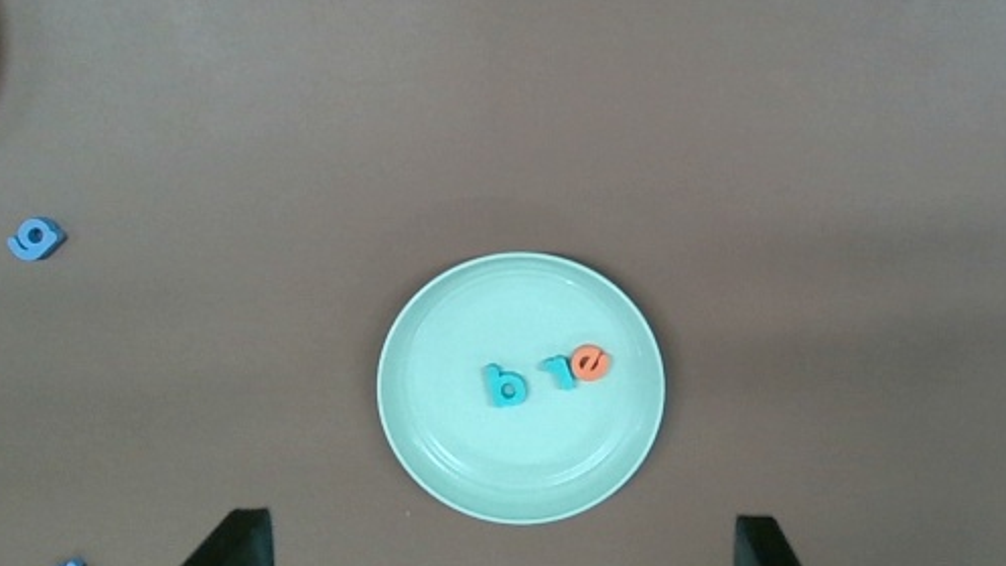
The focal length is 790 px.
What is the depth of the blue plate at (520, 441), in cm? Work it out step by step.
True size ≈ 19.8 cm
Edge pixels: (378, 388), (664, 388)
Apparent size = 664 − 378 = 286 px
Distance from the camera = focal length × true size ÷ apparent size = 790 × 19.8 ÷ 286 = 54.7 cm
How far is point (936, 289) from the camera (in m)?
0.553
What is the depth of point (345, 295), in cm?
55.4
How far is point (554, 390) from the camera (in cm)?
56.3
